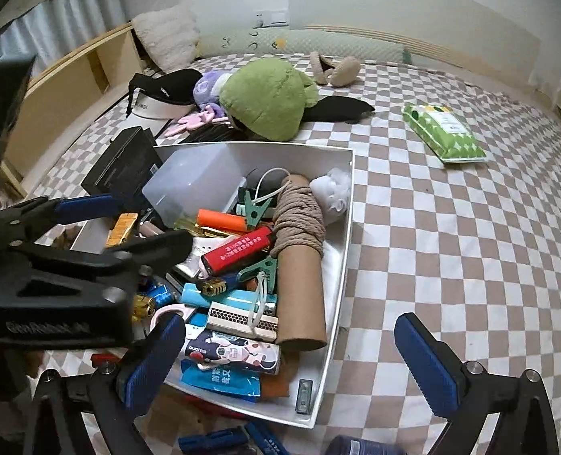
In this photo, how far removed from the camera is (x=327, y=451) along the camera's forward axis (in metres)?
0.168

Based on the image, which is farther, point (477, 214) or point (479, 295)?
point (477, 214)

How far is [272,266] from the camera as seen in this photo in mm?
221

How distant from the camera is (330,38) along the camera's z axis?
753mm

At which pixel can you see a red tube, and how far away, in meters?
[237,249], 0.213 meters

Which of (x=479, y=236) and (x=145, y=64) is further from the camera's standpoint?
(x=145, y=64)

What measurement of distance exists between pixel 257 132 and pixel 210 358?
15.00 inches

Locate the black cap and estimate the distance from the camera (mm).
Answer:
[167,84], 504 mm

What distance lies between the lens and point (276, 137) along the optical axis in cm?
43.9

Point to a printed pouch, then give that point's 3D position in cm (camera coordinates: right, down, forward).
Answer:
(232,350), at (-3.6, 9.1, 16.6)

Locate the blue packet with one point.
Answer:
[220, 379]

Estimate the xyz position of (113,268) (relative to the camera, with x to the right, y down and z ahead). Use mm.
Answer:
(-64, 14, 78)

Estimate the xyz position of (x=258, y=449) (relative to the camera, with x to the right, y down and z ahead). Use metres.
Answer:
(-0.026, 0.226, 0.177)

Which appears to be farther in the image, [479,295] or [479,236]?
[479,236]

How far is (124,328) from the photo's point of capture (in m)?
0.067

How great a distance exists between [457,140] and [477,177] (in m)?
0.085

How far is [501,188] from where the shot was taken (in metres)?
0.344

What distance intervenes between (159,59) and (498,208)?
1.186 metres

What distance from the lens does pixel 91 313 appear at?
0.203ft

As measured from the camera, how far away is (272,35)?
0.795m

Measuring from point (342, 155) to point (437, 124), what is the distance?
0.291 metres

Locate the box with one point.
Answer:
(338,248)
